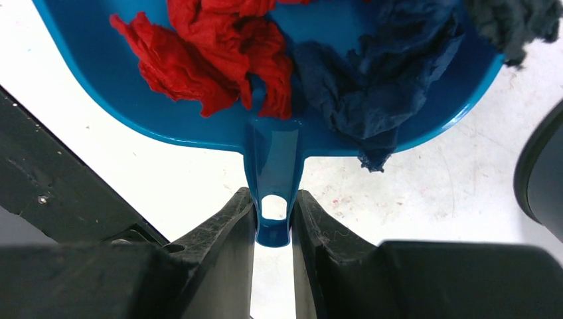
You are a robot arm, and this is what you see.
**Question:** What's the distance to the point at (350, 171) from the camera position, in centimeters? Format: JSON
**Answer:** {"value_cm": 30.9}

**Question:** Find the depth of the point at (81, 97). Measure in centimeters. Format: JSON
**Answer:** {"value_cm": 26.9}

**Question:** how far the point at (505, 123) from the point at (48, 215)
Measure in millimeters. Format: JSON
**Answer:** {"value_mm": 516}

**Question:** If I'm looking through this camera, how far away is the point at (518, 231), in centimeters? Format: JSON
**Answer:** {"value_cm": 35.4}

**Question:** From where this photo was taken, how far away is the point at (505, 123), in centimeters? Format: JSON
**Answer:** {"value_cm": 27.5}

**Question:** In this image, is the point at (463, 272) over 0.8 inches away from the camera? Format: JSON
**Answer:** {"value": true}

